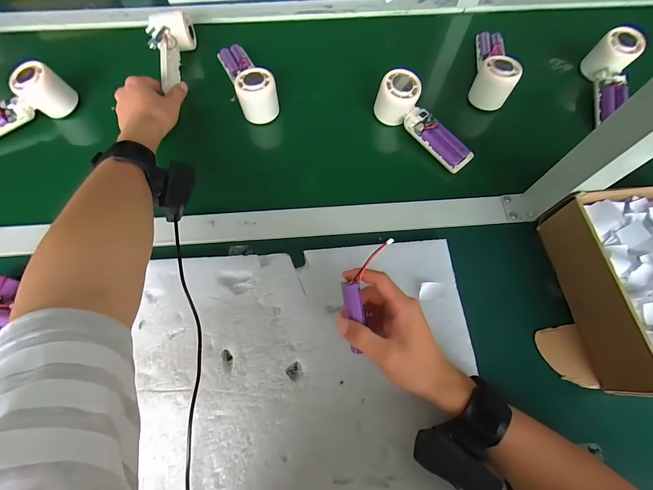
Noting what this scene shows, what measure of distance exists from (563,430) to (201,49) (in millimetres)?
751

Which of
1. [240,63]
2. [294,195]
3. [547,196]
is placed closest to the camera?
[547,196]

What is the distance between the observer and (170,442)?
0.300 m

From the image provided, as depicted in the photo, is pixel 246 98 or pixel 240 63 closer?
pixel 246 98

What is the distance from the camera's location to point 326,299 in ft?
1.154

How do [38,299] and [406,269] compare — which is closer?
[38,299]

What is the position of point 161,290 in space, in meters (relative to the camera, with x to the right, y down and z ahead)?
(-0.192, 0.053, 0.353)

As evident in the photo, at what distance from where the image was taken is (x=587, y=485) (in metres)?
0.240

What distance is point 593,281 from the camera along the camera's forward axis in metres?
0.316

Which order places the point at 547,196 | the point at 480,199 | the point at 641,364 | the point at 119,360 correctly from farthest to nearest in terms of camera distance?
the point at 480,199, the point at 547,196, the point at 641,364, the point at 119,360

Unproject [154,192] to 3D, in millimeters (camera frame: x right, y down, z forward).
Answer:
(-191, -58, 338)

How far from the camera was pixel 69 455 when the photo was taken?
134 millimetres

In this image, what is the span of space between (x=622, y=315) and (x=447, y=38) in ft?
1.934

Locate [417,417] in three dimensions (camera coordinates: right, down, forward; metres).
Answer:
(0.090, 0.172, 0.302)

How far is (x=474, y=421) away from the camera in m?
0.263

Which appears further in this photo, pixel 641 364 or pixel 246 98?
pixel 246 98

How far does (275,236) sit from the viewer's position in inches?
15.46

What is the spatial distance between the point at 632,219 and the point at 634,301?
3.56 inches

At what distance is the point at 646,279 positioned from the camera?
0.303 m

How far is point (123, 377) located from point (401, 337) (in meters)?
0.210

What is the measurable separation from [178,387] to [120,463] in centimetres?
16.1

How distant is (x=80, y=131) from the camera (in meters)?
0.510

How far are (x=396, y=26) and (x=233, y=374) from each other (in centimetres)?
62.7
